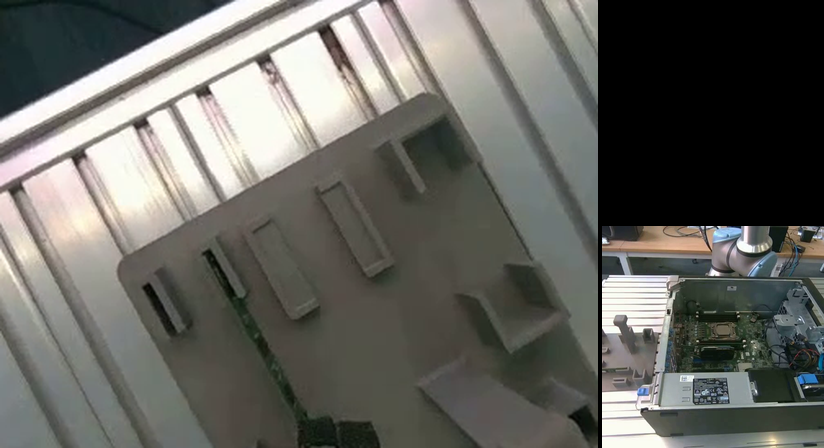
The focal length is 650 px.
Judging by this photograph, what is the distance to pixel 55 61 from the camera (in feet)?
3.84

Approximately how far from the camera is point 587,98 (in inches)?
14.99

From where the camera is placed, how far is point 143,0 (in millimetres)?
1182

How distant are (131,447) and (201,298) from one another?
9.3 cm

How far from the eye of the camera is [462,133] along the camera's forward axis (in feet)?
1.08

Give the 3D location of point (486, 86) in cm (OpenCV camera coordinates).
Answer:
(10.9, -8.0, 37.7)

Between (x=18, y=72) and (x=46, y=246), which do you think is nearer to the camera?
(x=46, y=246)

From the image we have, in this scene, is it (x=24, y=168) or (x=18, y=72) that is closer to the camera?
(x=24, y=168)

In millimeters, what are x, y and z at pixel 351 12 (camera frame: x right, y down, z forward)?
(31, -124, 374)

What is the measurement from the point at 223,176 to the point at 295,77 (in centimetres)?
7.1

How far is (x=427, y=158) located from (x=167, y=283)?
160 mm

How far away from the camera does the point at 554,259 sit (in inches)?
14.88

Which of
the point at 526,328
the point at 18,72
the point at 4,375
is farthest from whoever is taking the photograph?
the point at 18,72

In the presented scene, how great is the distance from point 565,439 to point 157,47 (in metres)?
0.28

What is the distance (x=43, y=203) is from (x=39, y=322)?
67 millimetres

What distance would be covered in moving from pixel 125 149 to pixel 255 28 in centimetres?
10.4

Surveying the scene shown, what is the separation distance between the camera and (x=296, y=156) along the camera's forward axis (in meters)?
0.37

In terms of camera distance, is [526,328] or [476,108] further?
[476,108]

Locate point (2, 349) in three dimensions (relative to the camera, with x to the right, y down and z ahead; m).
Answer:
(-0.166, 0.070, 0.362)

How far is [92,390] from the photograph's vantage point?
364mm

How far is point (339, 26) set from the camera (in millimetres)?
372

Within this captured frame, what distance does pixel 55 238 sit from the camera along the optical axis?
1.195 feet

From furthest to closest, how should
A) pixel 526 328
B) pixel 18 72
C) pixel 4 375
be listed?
pixel 18 72, pixel 4 375, pixel 526 328
